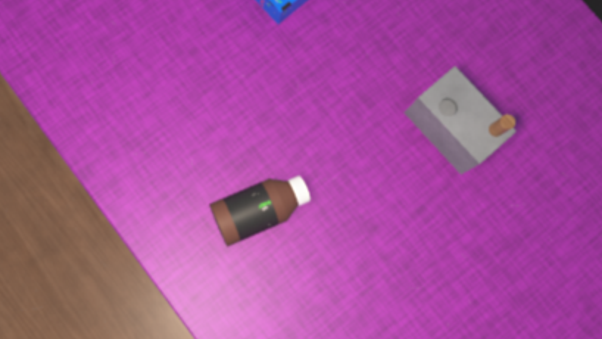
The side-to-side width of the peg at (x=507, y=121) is 15 mm.
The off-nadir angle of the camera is 12°.
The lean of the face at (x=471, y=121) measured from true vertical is 90°.
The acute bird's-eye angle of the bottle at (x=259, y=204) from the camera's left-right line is 24°.
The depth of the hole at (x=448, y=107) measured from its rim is 7 mm.
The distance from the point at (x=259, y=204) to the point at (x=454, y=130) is 218 mm.
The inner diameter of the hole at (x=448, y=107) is 20 mm.
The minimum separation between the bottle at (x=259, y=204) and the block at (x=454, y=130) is 147 mm.
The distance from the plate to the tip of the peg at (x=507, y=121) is 33 mm.
